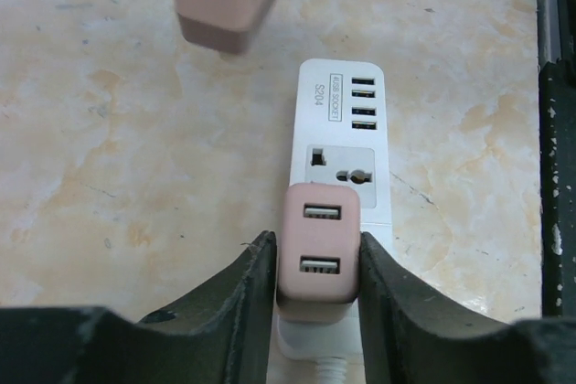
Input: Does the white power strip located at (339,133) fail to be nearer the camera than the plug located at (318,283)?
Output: Yes.
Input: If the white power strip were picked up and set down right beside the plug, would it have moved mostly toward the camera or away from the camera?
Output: Toward the camera.
